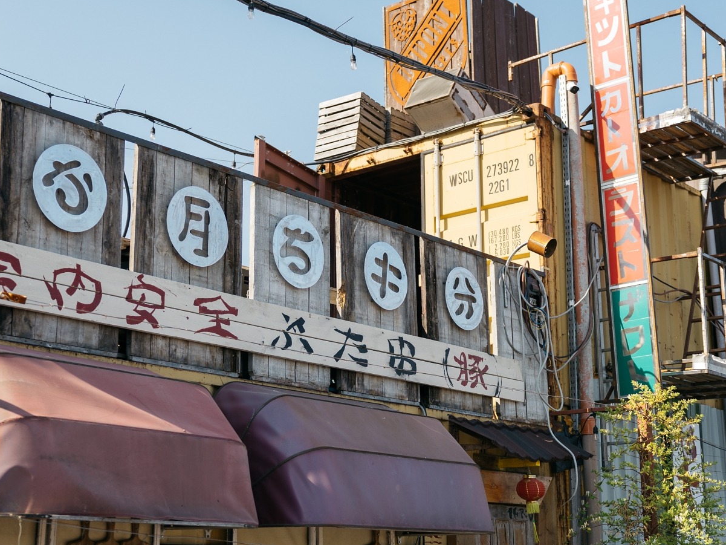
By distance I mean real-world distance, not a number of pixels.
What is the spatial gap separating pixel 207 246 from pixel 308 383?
1698mm

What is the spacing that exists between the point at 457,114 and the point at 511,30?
4.16m

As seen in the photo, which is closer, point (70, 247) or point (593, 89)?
point (70, 247)

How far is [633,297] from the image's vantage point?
12715mm

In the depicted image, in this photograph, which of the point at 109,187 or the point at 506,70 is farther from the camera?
the point at 506,70

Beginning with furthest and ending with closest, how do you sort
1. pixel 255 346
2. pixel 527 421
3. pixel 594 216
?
pixel 594 216, pixel 527 421, pixel 255 346

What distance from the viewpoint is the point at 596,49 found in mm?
13698

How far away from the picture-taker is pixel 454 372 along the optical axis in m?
11.2

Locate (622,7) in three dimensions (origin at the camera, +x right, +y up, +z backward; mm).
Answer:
(3590, 3665, -13473)

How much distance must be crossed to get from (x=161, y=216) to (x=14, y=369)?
245cm

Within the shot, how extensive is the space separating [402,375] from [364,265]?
125 cm

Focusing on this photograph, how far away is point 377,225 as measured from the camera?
35.6 feet

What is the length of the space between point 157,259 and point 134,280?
1.21 feet

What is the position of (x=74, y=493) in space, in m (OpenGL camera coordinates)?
(-1.80, -1.38, -6.15)

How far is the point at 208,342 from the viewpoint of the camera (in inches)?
338

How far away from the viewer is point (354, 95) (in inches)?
610

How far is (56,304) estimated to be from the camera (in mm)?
7491

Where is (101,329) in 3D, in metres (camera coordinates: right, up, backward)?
(-2.08, -0.46, -7.85)

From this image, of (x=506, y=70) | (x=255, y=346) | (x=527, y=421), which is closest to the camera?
(x=255, y=346)

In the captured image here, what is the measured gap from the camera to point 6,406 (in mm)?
6103

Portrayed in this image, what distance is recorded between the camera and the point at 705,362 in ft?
42.3

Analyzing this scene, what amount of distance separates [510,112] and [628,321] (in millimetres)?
3333

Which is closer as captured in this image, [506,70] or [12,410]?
[12,410]
